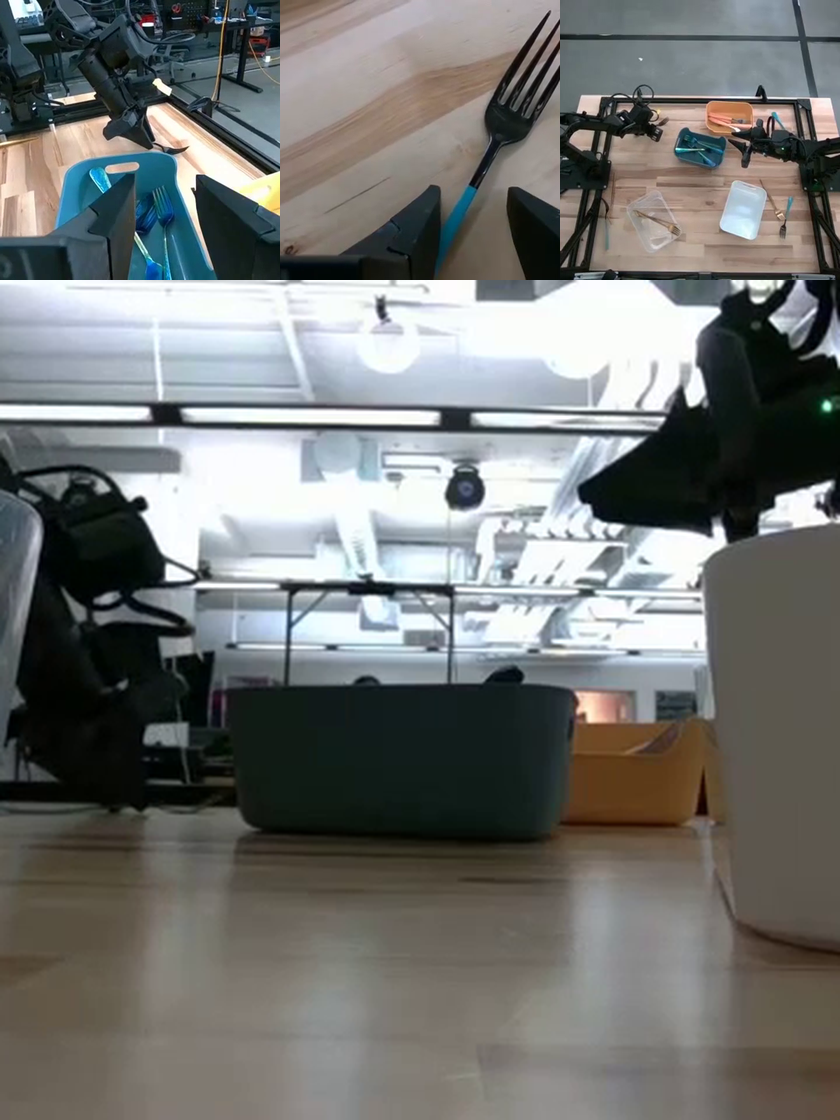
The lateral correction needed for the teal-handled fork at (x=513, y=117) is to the right.
